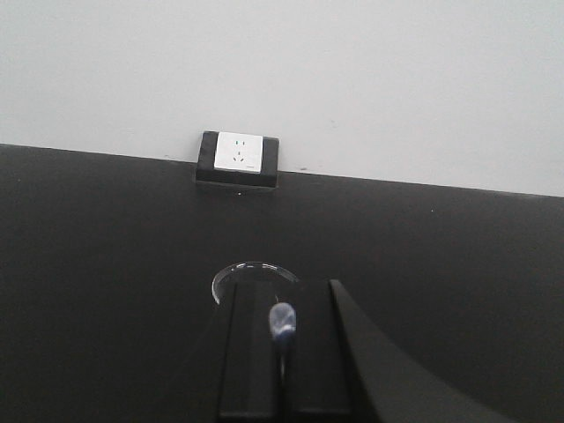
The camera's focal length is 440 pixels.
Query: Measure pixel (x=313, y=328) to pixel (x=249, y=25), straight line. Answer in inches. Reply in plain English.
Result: The direct distance between pixel (x=313, y=328) and pixel (x=249, y=25) works out to 29.2in.
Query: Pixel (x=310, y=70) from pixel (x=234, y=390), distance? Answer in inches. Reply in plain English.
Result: The 3D distance between pixel (x=310, y=70) and pixel (x=234, y=390) comes to 30.1in.
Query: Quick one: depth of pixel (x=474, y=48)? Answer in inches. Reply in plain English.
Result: From the viewpoint of this photo, pixel (x=474, y=48) is 30.8in away.
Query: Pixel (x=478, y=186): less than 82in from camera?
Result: Yes
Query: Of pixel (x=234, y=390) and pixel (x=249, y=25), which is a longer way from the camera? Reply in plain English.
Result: Between pixel (x=249, y=25) and pixel (x=234, y=390), the one that lies farther from the camera is pixel (x=249, y=25).
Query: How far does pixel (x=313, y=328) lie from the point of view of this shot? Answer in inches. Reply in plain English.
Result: Along the camera's viewing axis, pixel (x=313, y=328) is 3.6in out.
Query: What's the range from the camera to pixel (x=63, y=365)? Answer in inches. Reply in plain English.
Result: In this image, the depth of pixel (x=63, y=365) is roughly 15.0in.
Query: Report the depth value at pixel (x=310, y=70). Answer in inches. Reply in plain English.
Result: The distance from the camera to pixel (x=310, y=70) is 31.2in.
